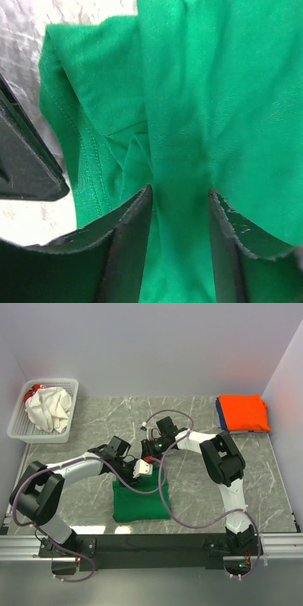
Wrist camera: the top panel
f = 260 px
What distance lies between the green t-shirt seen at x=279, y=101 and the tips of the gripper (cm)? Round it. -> About 7cm
